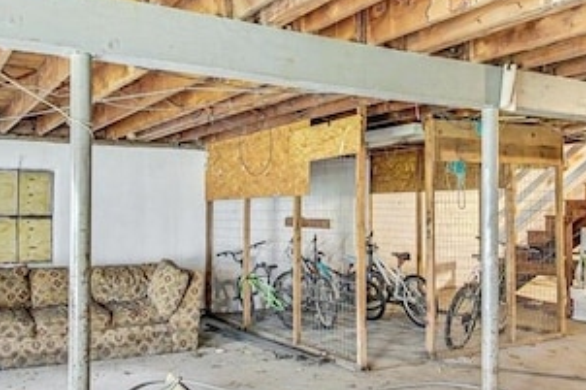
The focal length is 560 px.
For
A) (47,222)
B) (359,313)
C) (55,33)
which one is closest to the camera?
(55,33)

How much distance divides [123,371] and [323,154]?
2.57 meters

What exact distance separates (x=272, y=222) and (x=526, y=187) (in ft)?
14.2

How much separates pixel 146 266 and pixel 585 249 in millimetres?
5765

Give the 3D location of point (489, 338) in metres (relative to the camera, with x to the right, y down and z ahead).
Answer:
(1.17, 0.90, 3.75)

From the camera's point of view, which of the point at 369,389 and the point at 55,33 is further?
the point at 369,389

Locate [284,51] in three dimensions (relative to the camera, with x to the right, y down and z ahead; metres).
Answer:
(-0.07, -0.68, 2.91)

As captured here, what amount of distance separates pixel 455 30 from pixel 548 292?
6913 millimetres

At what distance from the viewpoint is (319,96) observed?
4962 millimetres

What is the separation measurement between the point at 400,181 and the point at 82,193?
19.5ft

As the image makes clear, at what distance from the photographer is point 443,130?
18.0ft

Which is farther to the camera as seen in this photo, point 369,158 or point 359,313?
point 369,158

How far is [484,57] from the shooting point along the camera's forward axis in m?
3.88

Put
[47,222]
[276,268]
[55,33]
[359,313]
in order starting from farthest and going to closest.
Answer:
[276,268] > [47,222] > [359,313] > [55,33]

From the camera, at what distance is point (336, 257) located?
27.5ft

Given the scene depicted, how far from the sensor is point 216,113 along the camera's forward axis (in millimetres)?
5416

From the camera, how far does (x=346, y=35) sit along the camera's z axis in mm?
3465

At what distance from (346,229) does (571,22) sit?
5149 millimetres

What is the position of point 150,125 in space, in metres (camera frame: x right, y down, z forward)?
(-1.49, -0.72, 5.81)

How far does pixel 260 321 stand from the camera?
6967mm

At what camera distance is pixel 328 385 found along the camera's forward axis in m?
4.41

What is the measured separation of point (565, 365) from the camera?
5362mm

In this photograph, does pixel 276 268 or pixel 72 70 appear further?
pixel 276 268
